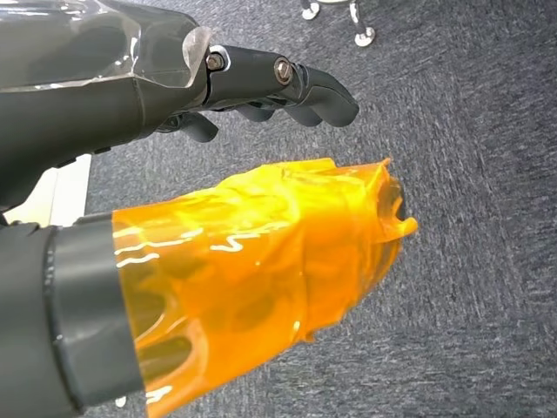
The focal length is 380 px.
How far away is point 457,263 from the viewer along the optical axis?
65.2 cm

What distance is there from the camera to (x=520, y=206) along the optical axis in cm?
62.5

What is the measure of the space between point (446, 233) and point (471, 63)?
0.33 m

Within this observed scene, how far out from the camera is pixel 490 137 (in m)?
0.68

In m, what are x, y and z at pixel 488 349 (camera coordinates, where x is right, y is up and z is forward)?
(0.326, -0.219, 0.593)

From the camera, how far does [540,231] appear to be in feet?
1.97

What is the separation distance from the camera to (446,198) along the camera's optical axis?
69.3cm

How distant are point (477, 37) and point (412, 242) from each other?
41.5 centimetres

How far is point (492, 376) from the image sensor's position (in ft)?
1.91

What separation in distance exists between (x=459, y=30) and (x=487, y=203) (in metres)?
0.36

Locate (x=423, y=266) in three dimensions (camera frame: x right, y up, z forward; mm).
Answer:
(257, -102, 680)

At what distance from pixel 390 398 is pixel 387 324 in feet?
0.40

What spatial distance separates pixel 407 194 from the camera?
2.405ft

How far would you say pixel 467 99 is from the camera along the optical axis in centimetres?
71.7

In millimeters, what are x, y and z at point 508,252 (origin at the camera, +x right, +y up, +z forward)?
(369, -71, 616)

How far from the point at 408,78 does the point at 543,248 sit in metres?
0.41

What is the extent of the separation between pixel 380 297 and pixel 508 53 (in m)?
0.50

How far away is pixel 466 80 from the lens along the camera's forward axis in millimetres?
726
